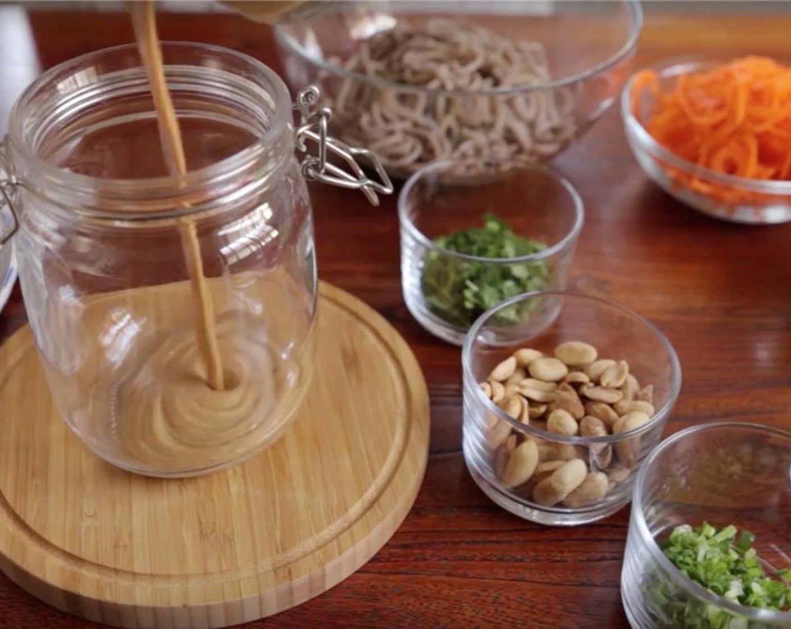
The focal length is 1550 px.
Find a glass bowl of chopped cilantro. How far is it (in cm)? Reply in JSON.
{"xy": [482, 241], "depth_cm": 62.0}
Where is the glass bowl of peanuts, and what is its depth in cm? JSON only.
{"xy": [563, 404], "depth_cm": 54.5}
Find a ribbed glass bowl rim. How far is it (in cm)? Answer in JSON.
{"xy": [554, 436], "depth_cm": 51.6}
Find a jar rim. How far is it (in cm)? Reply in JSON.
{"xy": [157, 180], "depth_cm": 47.4}
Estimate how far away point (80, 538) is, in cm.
51.8
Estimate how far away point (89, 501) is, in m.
0.531
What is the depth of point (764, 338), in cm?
61.1
